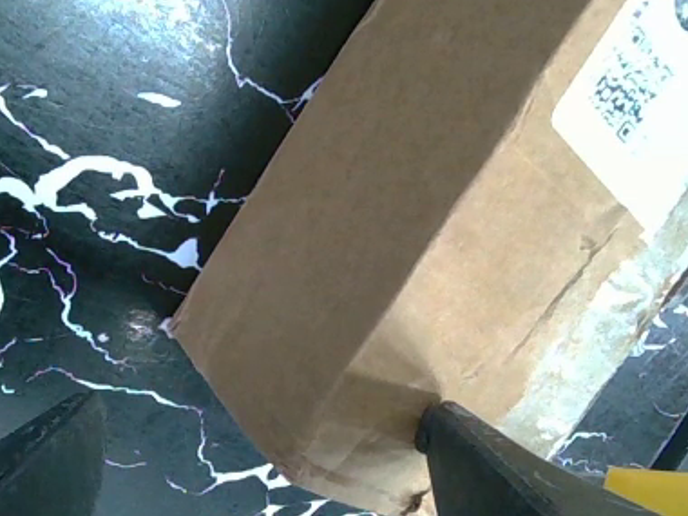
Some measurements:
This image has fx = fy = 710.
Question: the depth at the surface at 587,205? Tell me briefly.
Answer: 14.5 cm, roughly.

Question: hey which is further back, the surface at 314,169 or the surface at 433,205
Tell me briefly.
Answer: the surface at 314,169

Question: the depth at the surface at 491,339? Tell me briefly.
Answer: Roughly 14.5 cm from the viewpoint.

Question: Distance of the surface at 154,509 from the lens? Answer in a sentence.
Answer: That's 20.3 cm.

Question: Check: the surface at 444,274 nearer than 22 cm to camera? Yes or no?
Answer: Yes

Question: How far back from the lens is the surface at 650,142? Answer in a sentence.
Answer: It's about 14.9 cm away.

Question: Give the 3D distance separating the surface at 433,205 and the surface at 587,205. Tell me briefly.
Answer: Around 3.3 cm.

